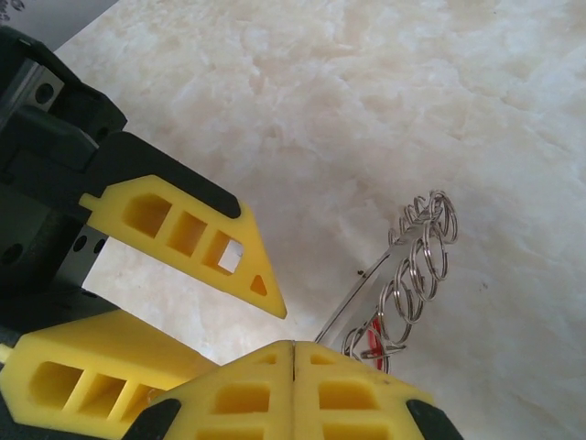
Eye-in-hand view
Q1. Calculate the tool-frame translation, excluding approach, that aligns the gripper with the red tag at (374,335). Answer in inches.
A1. 1.9 right, 3.3 down

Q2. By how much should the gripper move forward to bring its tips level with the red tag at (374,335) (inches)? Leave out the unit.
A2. 3.9

